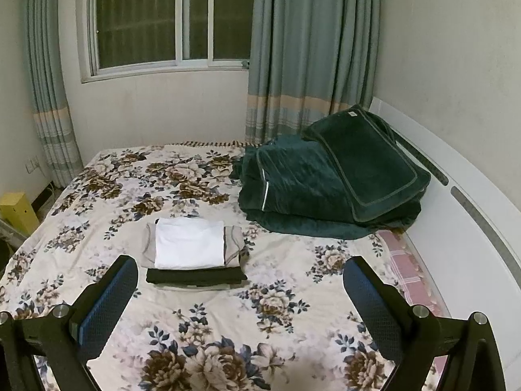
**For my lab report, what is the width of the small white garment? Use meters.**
0.219 m

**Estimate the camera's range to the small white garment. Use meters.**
0.752 m

